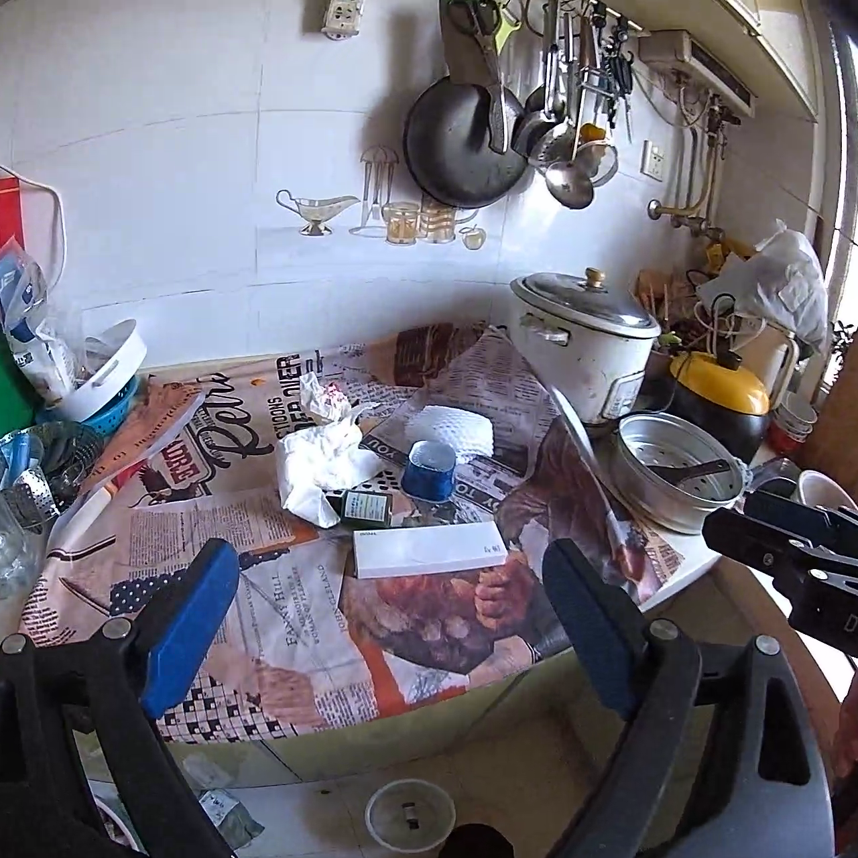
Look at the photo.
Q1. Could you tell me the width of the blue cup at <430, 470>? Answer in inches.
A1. 2.4 in

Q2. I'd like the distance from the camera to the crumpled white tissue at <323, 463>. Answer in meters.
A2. 0.460 m

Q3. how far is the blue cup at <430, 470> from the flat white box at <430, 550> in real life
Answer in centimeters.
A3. 10.2 cm

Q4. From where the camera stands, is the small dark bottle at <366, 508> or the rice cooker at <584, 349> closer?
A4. the small dark bottle

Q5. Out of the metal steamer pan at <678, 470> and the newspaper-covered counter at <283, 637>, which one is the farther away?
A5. the metal steamer pan

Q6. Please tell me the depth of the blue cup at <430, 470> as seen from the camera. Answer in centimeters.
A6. 47.6 cm

